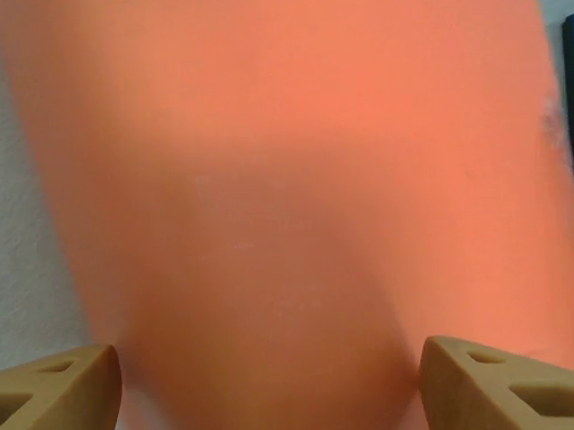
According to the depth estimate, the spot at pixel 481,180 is 12 cm from the camera.
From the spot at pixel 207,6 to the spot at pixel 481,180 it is 9 cm.
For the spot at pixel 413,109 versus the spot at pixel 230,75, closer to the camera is the spot at pixel 230,75.
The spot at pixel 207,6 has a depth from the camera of 8 cm.
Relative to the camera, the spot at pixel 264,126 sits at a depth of 8 cm.
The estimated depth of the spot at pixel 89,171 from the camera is 8 cm.
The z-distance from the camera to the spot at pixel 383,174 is 10 cm.
